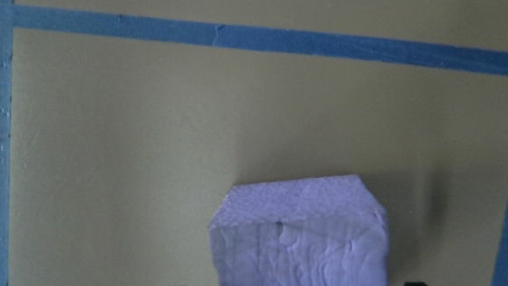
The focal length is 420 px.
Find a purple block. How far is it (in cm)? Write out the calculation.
Position in the image: (300, 275)
Edge pixels: (219, 279), (384, 267)
Size in pixels = √((384 − 219)² + (279 − 267)²) = 165 px
Real size ≈ 5.3 cm
Distance = focal length × real size ÷ size in pixels = 420 × 5.3 ÷ 165 = 13.5 cm
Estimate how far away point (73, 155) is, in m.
0.191
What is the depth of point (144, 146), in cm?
18.9
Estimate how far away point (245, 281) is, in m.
0.135
